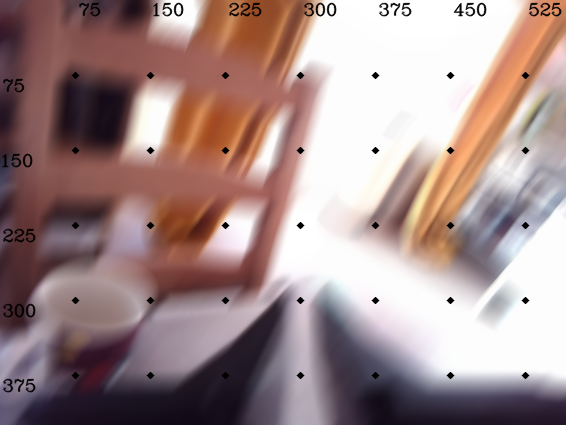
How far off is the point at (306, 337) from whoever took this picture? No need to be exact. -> 18 inches.
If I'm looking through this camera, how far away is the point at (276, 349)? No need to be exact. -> 4 inches.
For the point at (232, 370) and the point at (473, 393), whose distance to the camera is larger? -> The point at (232, 370).
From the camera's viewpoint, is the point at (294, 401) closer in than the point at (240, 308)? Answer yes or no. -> Yes.
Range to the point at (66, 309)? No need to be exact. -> 14 inches.
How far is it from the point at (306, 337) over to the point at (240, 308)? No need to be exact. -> 3 inches.
